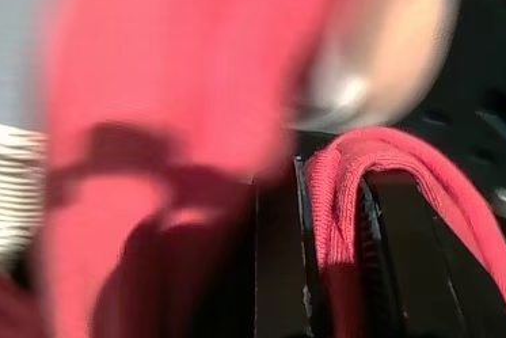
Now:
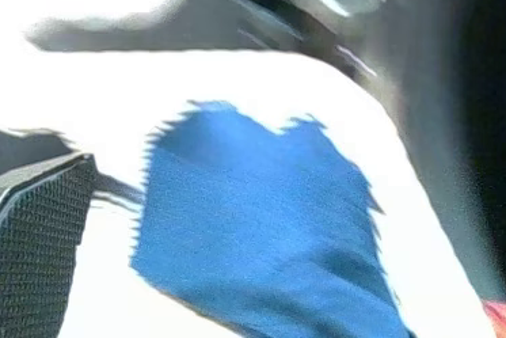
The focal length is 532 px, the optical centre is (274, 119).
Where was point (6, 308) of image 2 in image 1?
on the gripper
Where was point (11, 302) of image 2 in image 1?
on the gripper
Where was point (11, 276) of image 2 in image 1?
on the gripper
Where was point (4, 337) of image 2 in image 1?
on the gripper
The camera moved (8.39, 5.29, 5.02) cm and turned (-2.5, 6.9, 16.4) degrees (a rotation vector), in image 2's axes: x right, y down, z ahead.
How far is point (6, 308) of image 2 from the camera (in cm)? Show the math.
In image 1: it moves with the camera, so can't triangulate
Depth ≈ 7.4 cm
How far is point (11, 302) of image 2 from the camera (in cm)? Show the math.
In image 1: it moves with the camera, so can't triangulate
Depth ≈ 7.5 cm
